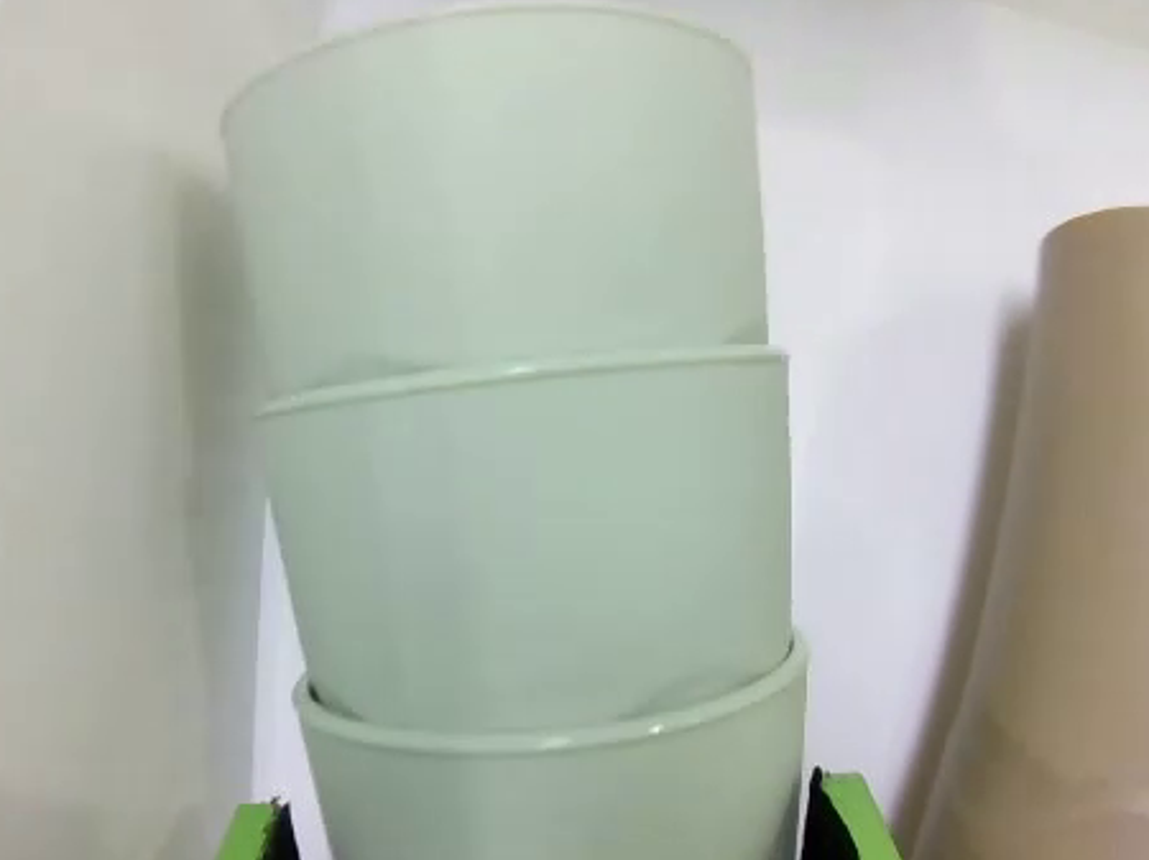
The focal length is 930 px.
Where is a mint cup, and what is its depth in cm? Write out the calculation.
Location: (532, 544)
Endpoints: (521, 369), (554, 727)
Size in pixels = sqrt((554 - 521)^2 + (727 - 369)^2) = 360 px
Real size: about 4.2 cm
Distance = focal length * real size / size in pixels = 930 * 4.2 / 360 = 10.8 cm
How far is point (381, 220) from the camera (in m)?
0.10
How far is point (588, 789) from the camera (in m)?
0.11
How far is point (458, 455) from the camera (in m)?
0.10
